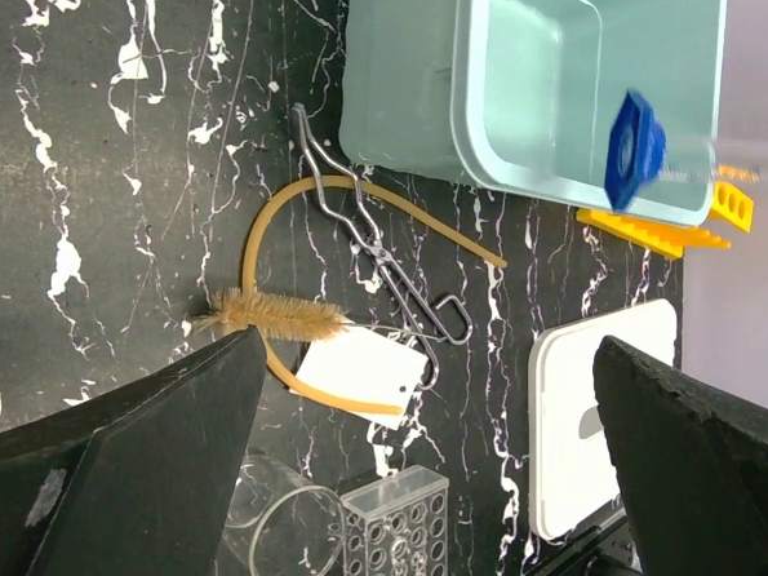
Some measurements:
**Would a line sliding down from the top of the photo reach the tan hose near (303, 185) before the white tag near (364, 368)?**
yes

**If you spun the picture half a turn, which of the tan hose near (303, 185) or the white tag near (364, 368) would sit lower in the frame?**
the tan hose

